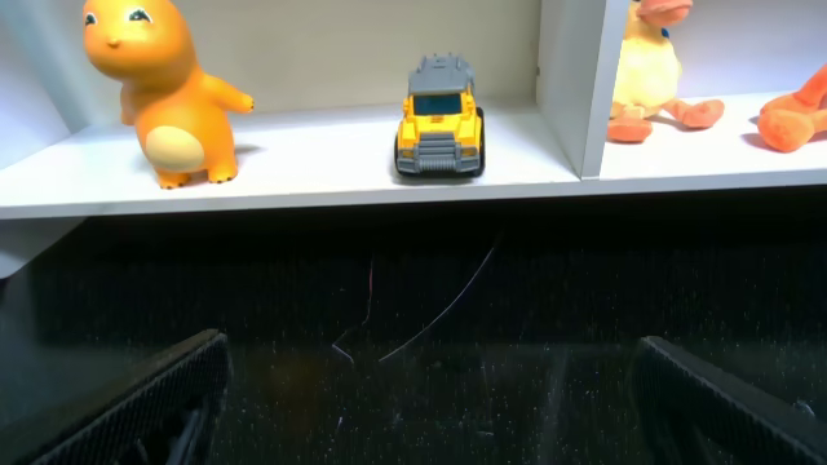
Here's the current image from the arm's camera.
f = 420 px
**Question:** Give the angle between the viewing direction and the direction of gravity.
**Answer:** approximately 56 degrees

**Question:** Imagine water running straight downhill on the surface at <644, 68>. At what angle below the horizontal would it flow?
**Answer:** approximately 66 degrees

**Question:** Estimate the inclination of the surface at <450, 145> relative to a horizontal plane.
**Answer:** approximately 75 degrees

